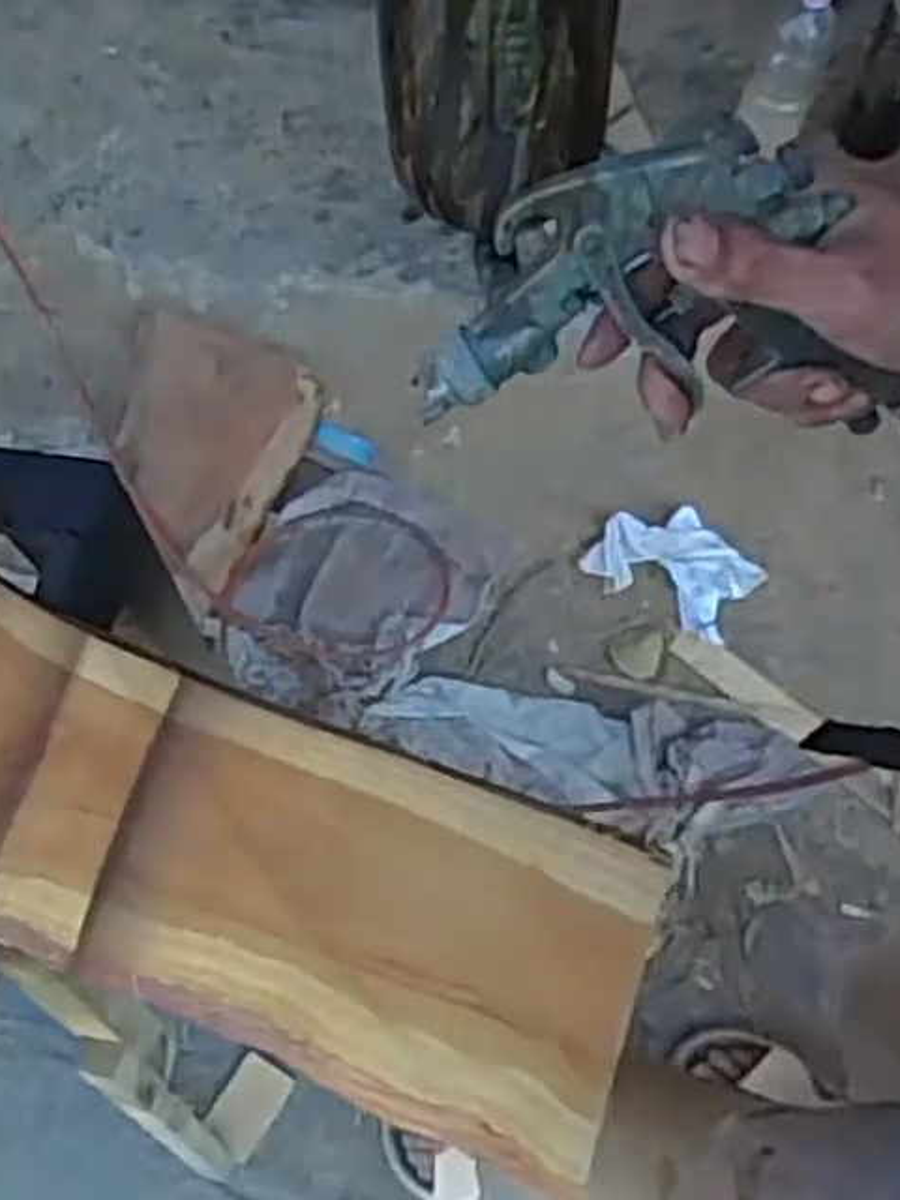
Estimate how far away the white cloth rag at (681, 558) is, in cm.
151.9
